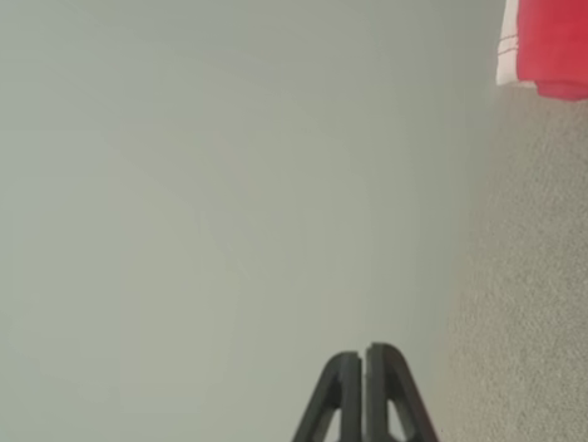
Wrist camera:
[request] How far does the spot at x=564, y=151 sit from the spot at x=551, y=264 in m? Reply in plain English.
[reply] Straight-line distance, the spot at x=551, y=264 to the spot at x=564, y=151: 0.050 meters.
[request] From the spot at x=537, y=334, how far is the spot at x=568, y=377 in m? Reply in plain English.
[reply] The segment joining the spot at x=537, y=334 and the spot at x=568, y=377 has a length of 0.036 meters.
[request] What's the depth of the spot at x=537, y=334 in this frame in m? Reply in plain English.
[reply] The spot at x=537, y=334 appears at a camera distance of 0.275 meters.
